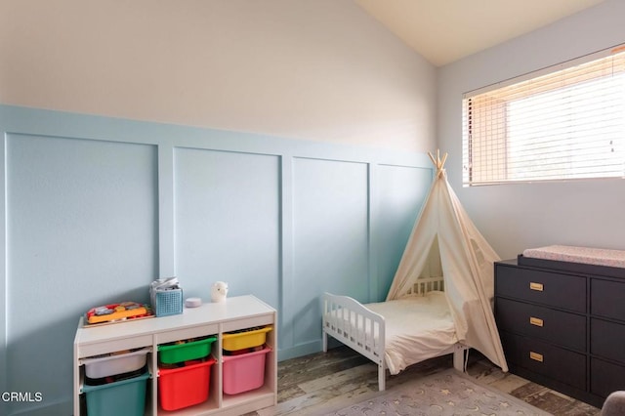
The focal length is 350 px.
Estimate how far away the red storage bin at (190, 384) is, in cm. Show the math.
Edges: (158, 384), (210, 384)
Real span ~ 29.8 cm
Span in pixels = 210 - 158 = 52 px
Depth = focal length * real span / span in pixels = 350 * 29.8 / 52 = 200.6 cm
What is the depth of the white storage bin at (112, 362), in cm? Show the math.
Edges: (84, 370), (147, 358)
Real span ~ 33.2 cm
Span in pixels = sqrt((147 - 84)**2 + (370 - 358)**2) = 64 px
Depth = focal length * real span / span in pixels = 350 * 33.2 / 64 = 181.6 cm
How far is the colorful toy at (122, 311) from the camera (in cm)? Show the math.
Edges: (85, 317), (149, 307)
Real span ~ 37.5 cm
Span in pixels = sqrt((149 - 85)**2 + (317 - 307)**2) = 65 px
Depth = focal length * real span / span in pixels = 350 * 37.5 / 65 = 201.9 cm
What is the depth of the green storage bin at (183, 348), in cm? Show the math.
Edges: (157, 350), (216, 341)
Real span ~ 33.7 cm
Span in pixels = sqrt((216 - 157)**2 + (350 - 341)**2) = 60 px
Depth = focal length * real span / span in pixels = 350 * 33.7 / 60 = 196.6 cm
